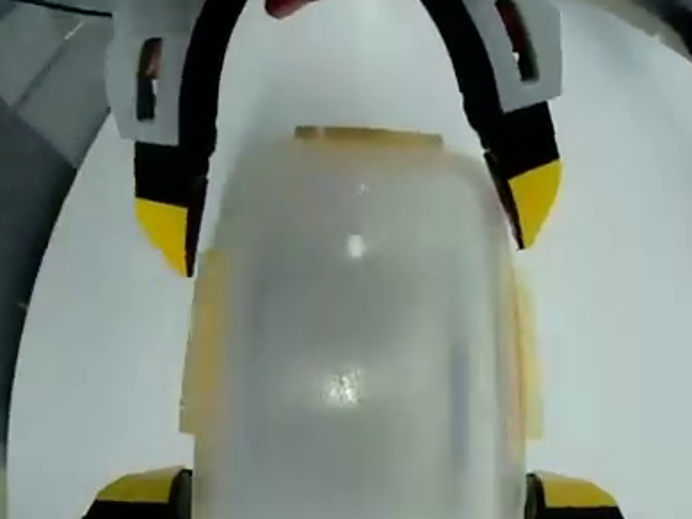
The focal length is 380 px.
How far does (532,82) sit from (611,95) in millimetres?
343

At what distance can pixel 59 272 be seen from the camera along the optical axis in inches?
7.85

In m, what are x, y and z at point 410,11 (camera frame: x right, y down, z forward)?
(0.066, -0.266, 0.334)

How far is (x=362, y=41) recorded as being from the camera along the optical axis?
29.9 cm

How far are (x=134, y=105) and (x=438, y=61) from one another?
277mm

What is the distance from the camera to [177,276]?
0.652 ft

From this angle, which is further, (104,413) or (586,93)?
(586,93)

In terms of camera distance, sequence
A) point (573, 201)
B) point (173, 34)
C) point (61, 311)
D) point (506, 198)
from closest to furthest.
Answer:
1. point (173, 34)
2. point (506, 198)
3. point (61, 311)
4. point (573, 201)

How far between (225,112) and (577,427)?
1.013ft

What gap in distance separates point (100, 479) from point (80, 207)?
0.183 metres

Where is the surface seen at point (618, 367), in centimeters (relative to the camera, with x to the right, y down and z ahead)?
(16.8, 6.0, 18.1)

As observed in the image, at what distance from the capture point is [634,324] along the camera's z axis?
0.194 metres

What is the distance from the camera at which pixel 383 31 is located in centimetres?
31.0

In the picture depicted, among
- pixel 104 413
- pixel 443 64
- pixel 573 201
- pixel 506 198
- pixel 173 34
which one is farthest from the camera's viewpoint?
pixel 443 64

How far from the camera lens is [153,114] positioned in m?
0.092

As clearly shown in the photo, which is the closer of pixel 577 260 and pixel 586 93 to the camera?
pixel 577 260

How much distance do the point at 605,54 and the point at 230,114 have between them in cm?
46.0

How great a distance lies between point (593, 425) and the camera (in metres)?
0.166

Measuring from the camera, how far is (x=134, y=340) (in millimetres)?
182

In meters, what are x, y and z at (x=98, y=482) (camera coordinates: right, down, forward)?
(-0.137, 0.116, 0.146)

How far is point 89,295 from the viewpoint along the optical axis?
193 millimetres

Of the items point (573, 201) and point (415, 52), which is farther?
point (415, 52)
